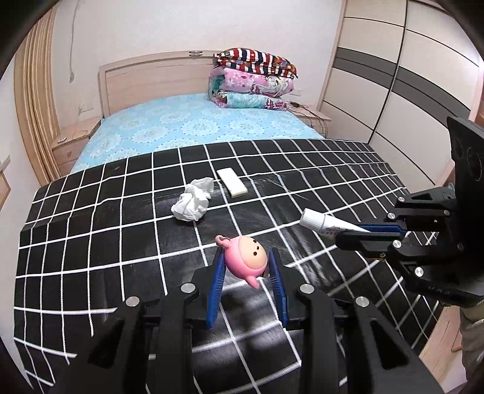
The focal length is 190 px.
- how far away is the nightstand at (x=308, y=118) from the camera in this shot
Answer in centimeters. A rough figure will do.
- 164 cm.
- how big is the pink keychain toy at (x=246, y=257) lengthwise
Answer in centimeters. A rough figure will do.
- 4 cm.
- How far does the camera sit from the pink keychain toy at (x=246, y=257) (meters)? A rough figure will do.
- 0.10 m.
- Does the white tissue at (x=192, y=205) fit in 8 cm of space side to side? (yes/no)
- Yes.
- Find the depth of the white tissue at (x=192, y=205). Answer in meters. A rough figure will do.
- 0.20 m.
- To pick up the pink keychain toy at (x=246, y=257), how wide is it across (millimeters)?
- 24 mm.
